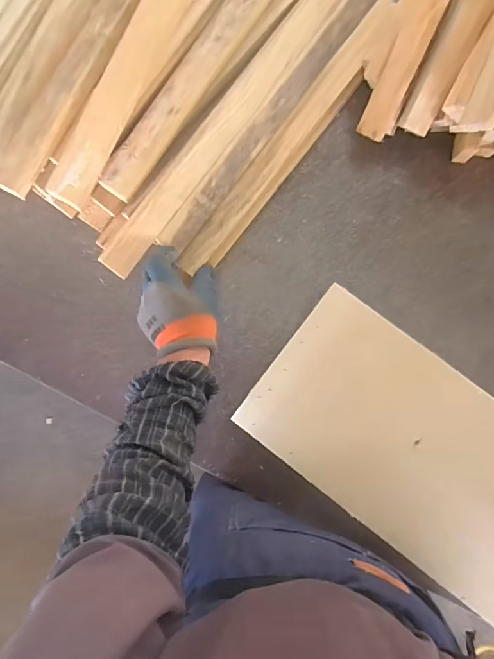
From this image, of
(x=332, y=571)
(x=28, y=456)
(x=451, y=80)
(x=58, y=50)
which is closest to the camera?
(x=332, y=571)

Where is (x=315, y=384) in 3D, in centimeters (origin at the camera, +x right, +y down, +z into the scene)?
(8.9, 7.4, 54.0)

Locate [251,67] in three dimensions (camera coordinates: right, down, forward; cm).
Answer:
(0.4, -31.6, 52.4)

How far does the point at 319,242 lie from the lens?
59.3cm

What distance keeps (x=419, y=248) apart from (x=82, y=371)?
1.663 feet

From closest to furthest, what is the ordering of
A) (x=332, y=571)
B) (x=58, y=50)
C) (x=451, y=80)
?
1. (x=332, y=571)
2. (x=58, y=50)
3. (x=451, y=80)

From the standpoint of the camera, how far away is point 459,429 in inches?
20.01

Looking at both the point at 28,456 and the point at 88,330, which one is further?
the point at 28,456

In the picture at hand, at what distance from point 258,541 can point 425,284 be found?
0.404m

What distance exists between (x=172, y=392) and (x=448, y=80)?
50.6 centimetres

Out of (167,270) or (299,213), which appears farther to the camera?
(299,213)

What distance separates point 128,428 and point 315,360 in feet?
0.830

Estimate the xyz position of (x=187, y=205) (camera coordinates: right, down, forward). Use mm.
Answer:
(-76, -156, 530)

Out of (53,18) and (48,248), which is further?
(48,248)

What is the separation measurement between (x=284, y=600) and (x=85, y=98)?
1.749 feet

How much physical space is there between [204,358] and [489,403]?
0.347m

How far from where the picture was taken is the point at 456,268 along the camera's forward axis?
23.02 inches

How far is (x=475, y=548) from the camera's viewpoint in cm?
52.3

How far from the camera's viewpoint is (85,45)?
47.6 cm

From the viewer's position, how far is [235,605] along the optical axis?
0.295 meters

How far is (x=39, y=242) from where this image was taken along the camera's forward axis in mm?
581

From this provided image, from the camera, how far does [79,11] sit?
1.581 feet

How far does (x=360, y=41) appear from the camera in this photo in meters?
0.560
